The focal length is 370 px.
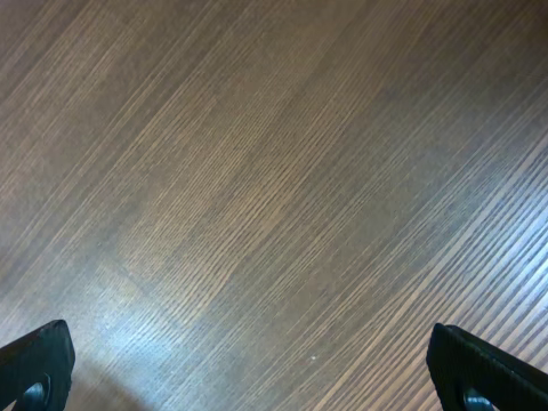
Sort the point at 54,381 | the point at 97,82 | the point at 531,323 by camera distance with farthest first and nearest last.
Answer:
the point at 97,82 → the point at 531,323 → the point at 54,381

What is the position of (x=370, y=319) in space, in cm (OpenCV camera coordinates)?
(7.7, 9.1, 29.9)

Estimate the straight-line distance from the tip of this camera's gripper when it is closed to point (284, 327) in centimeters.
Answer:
22.0

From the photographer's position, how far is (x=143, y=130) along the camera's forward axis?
316 millimetres

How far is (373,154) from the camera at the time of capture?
0.301m

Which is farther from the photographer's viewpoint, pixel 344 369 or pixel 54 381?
pixel 344 369

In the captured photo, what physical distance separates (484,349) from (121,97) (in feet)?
1.060

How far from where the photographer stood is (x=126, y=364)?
313 mm

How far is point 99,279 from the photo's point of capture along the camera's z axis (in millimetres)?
316

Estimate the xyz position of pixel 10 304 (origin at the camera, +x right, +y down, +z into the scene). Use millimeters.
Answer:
(-237, 89, 322)

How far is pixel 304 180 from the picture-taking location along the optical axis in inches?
12.01

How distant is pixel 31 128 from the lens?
0.323 meters

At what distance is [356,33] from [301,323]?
24.1 cm

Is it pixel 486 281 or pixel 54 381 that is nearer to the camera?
pixel 54 381

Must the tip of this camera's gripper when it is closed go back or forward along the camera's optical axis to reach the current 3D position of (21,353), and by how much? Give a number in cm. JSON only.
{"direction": "back", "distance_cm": 2.3}

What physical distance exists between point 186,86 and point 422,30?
0.199 metres

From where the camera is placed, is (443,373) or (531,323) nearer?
(443,373)

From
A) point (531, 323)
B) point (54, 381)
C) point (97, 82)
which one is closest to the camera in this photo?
point (54, 381)

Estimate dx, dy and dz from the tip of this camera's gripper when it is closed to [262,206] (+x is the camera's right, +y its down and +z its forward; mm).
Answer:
(-6, -34, 212)

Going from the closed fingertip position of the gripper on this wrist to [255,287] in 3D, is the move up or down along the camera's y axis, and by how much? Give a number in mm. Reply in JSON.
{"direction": "down", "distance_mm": 33}

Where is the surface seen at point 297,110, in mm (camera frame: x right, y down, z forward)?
(19, -79, 307)

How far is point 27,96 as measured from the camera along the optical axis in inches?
12.76

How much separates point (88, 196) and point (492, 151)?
337 millimetres

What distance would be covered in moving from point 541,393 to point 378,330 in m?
0.249

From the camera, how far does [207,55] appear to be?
0.313 meters

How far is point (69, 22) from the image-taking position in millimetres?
323

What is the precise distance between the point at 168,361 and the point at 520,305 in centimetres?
28.6
